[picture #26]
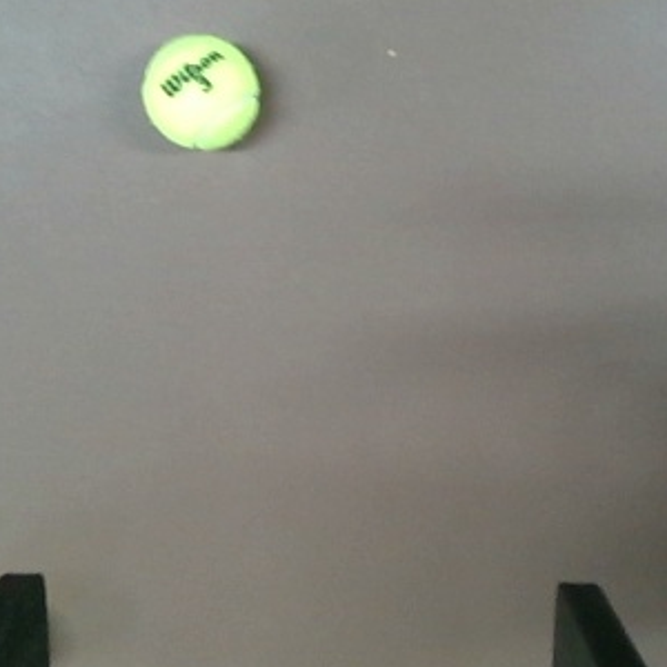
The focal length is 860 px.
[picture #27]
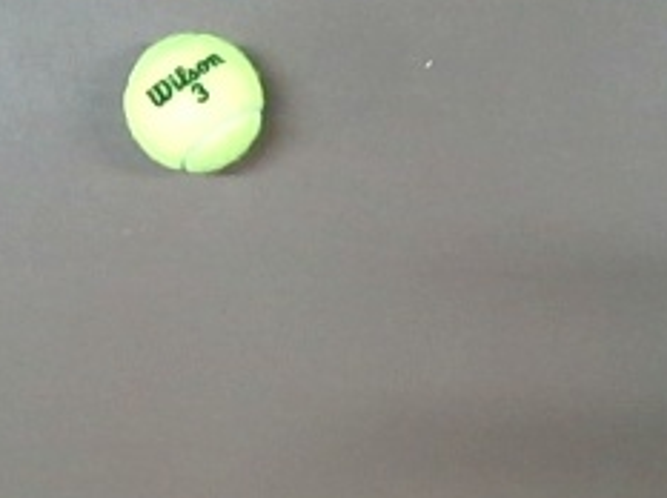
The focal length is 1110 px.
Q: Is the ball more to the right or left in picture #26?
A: Left.
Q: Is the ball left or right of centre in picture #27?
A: Left.
